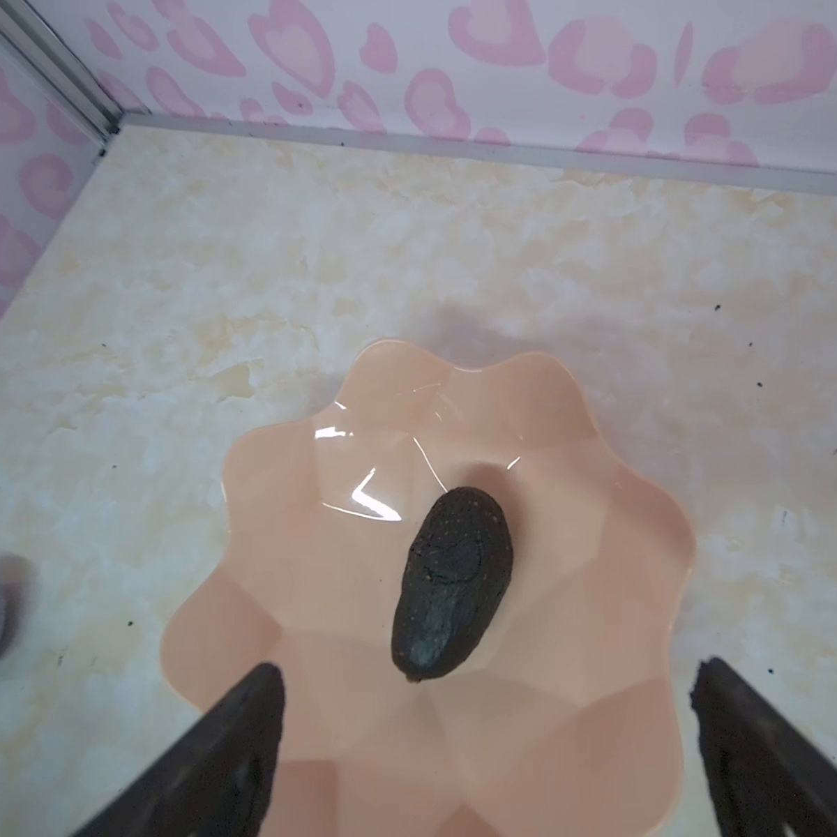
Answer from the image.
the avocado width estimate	5 centimeters
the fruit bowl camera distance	22 centimeters
